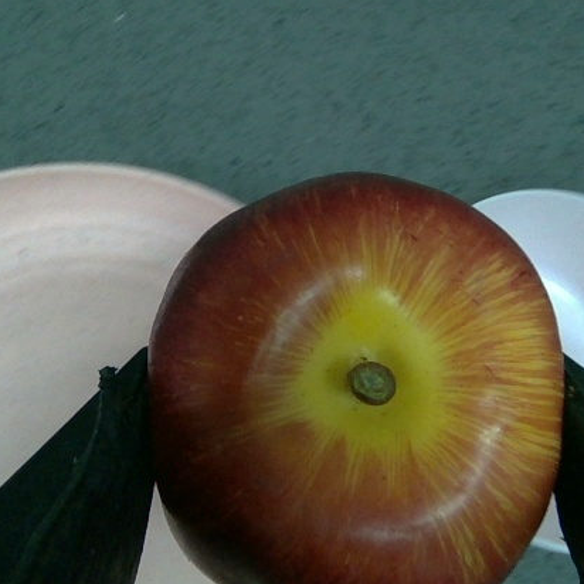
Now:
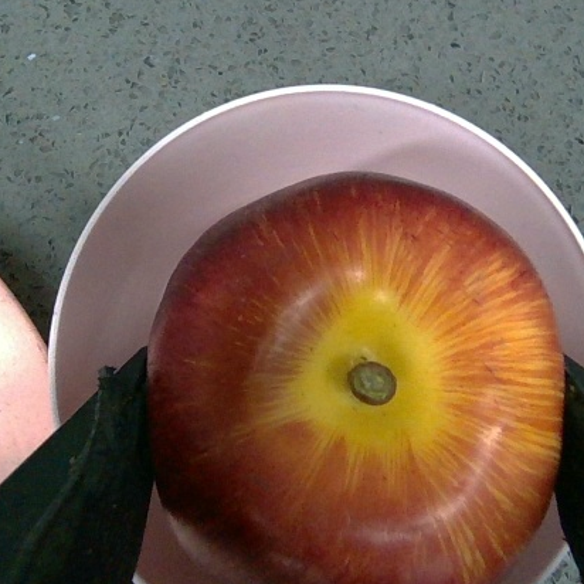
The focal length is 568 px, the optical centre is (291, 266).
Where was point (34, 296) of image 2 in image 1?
hidden
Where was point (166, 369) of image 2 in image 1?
on the gripper
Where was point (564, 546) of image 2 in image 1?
on the gripper
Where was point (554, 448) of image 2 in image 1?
on the gripper
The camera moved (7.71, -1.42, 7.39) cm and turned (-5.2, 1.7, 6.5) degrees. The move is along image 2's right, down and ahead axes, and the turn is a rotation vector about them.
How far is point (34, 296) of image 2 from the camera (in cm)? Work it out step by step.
In image 1: hidden, so can't triangulate
Depth ≈ 15.6 cm
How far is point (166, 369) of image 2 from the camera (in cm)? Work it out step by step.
In image 1: it moves with the camera, so can't triangulate
Depth ≈ 8.3 cm
